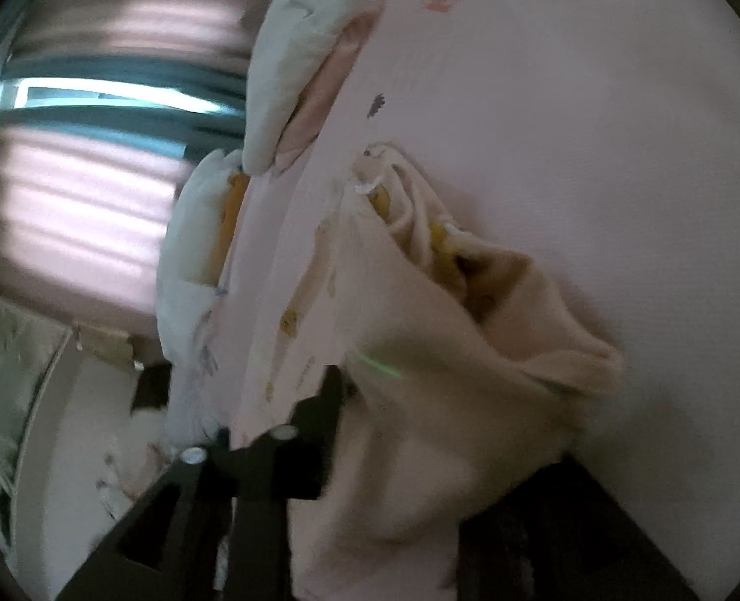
How far apart, point to point, are pixel (188, 156) and the pink sheet at pixel (599, 122)? Report lengths in millimeters.
Approximately 1312 mm.
Depth of pixel (405, 126) minus depth of the pink sheet at pixel (599, 122)? Report lengths in millimeters.
Something like 101 mm.
At what distance from the camera does pixel (188, 156) appear? Report lengths in millimeters.
960 mm.
dist pixel (535, 255) to pixel (576, 229)? Report lengths in millimeters.
I'd say 14 mm.
